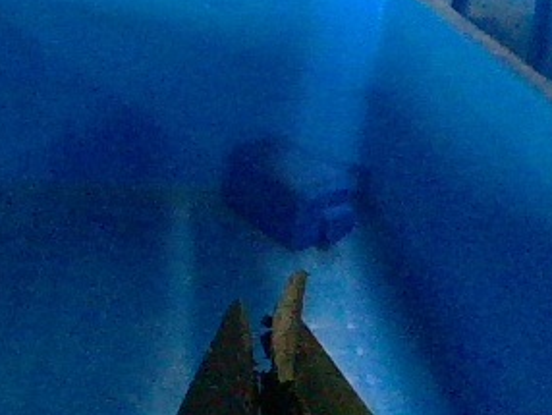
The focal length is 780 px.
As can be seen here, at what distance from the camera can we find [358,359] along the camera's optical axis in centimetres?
41.2

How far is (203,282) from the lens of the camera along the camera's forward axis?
46.3 centimetres

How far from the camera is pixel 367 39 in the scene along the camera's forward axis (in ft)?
1.685

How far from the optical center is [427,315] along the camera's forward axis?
426 millimetres

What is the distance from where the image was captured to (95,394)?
378 millimetres

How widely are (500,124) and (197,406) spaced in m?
0.300

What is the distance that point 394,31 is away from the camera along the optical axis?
0.486 meters

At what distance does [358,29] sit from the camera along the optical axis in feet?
1.677

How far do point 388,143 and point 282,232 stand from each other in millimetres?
86

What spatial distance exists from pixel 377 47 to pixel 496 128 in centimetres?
17.1

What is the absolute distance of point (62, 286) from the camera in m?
0.448

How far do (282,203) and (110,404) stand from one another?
0.559 ft

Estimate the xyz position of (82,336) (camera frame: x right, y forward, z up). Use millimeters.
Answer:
(-104, 414, -69)

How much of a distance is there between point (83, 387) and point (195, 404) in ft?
1.061

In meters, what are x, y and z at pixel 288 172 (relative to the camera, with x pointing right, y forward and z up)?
(0.007, 0.496, 0.022)

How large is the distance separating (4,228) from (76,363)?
13.5cm

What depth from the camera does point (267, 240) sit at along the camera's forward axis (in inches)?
19.68

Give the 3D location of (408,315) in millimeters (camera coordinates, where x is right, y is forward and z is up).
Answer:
(71, 438, -58)
